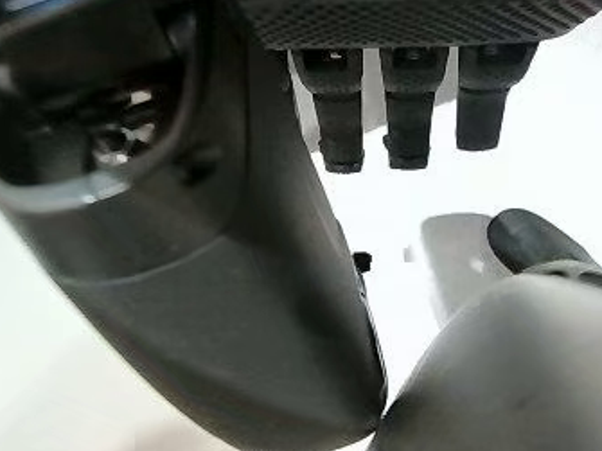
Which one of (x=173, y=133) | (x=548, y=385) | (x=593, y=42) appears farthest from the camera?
(x=593, y=42)

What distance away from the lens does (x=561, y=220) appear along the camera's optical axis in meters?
0.610

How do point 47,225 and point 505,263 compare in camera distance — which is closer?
point 47,225

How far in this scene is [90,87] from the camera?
5.6 centimetres

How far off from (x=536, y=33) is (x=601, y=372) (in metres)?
0.052

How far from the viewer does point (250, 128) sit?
58 millimetres

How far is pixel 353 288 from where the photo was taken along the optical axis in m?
0.076

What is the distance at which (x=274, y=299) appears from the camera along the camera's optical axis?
63 millimetres

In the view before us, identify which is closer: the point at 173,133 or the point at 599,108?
the point at 173,133

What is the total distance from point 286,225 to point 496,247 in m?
0.587

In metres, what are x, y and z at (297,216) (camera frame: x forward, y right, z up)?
(0.063, 0.000, 0.001)

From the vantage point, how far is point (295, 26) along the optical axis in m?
0.076

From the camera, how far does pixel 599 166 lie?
23.34 inches

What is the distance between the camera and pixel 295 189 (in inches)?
2.48

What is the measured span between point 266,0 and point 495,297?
8.5 cm

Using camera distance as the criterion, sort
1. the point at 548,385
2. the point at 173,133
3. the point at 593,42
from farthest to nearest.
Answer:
the point at 593,42
the point at 548,385
the point at 173,133

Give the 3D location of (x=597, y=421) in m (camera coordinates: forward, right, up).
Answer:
(0.071, 0.042, -0.028)

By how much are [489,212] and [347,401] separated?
60.3cm

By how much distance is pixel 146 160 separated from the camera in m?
0.052

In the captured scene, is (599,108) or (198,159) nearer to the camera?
(198,159)

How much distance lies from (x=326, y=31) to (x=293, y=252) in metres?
0.035

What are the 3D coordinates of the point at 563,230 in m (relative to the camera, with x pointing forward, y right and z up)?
(0.603, 0.303, -0.006)
